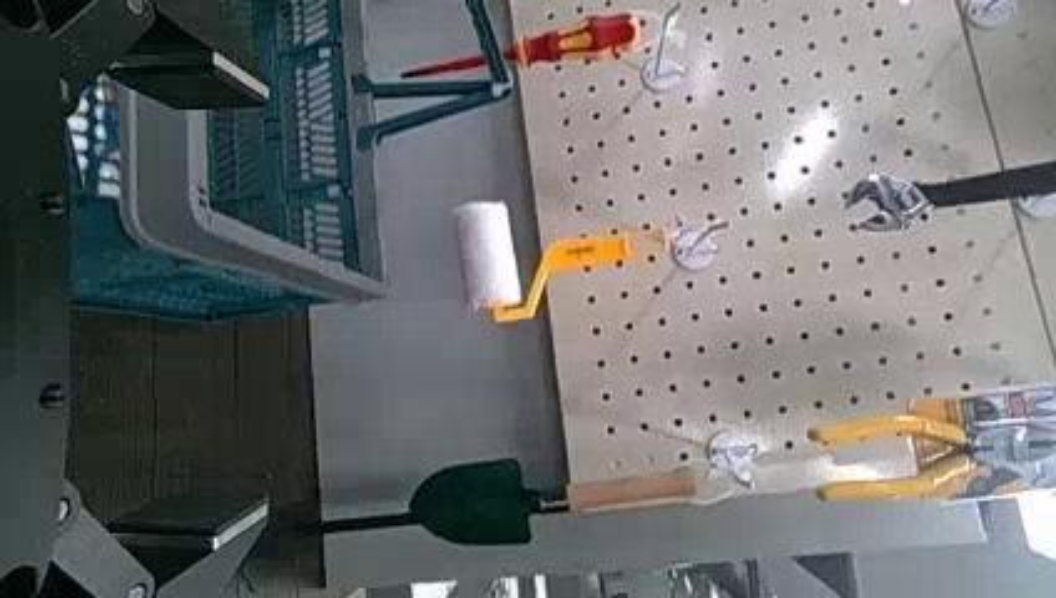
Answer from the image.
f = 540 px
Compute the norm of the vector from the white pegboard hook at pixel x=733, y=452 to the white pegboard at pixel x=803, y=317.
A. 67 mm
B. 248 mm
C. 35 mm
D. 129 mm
D

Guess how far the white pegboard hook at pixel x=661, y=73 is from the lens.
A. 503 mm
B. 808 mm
A

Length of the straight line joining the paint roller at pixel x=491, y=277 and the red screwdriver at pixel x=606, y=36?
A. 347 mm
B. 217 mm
B

